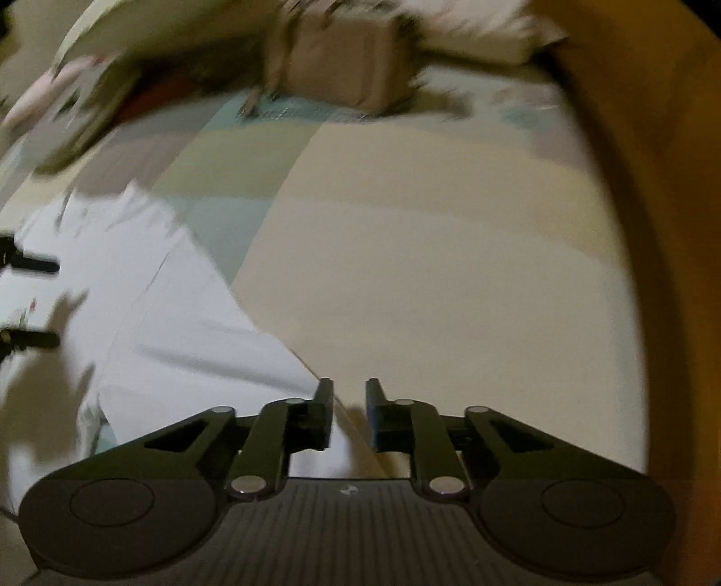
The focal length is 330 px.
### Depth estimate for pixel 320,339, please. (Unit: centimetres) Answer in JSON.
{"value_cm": 21.6}

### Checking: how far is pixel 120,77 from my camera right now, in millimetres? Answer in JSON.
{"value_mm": 422}

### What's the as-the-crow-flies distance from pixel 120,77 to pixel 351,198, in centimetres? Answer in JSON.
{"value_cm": 59.4}

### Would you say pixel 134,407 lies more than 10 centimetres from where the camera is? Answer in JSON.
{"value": true}

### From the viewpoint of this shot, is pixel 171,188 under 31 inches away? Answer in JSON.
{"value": true}

